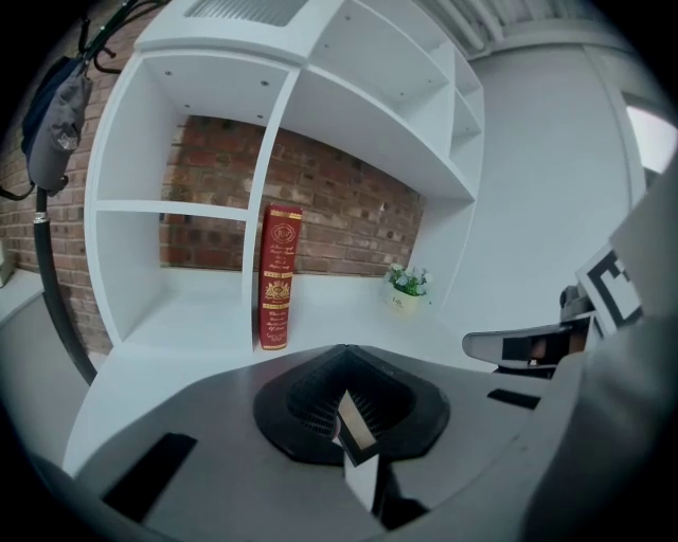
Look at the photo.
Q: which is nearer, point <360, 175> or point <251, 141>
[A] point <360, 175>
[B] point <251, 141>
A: [B] point <251, 141>
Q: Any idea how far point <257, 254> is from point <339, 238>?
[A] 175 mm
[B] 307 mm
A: [B] 307 mm
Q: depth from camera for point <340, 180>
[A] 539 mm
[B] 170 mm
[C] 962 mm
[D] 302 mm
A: [A] 539 mm
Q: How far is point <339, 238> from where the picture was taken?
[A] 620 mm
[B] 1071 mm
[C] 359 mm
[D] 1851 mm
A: [A] 620 mm
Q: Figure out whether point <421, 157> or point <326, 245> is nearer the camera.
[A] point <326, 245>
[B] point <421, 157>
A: [B] point <421, 157>
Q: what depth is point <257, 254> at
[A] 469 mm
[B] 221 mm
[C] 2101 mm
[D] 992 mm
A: [A] 469 mm
